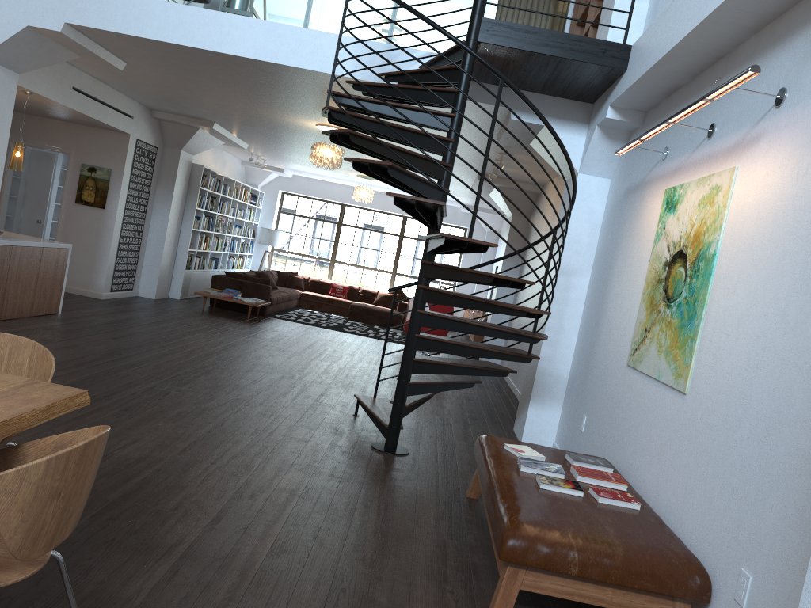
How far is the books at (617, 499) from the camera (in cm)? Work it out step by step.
Edges: (588, 492), (639, 502)
Actual span ≈ 26.7 cm
Span in the image = √((639 - 588)² + (502 - 492)²) = 52 px
Focal length ≈ 700 px
Depth = focal length · actual span / span in the image = 700 · 26.7 / 52 = 359.4 cm
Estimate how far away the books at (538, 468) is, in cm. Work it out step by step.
Edges: (517, 464), (564, 472)
Actual span ≈ 26.7 cm
Span in the image = √((564 - 517)² + (472 - 464)²) = 48 px
Depth = focal length · actual span / span in the image = 700 · 26.7 / 48 = 389.4 cm
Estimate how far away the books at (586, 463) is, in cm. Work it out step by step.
Edges: (564, 456), (613, 466)
Actual span ≈ 30.2 cm
Span in the image = √((613 - 564)² + (466 - 456)²) = 50 px
Depth = focal length · actual span / span in the image = 700 · 30.2 / 50 = 422.8 cm
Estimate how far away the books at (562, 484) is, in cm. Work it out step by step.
Edges: (536, 480), (583, 490)
Actual span ≈ 24.9 cm
Span in the image = √((583 - 536)² + (490 - 480)²) = 48 px
Depth = focal length · actual span / span in the image = 700 · 24.9 / 48 = 363.1 cm
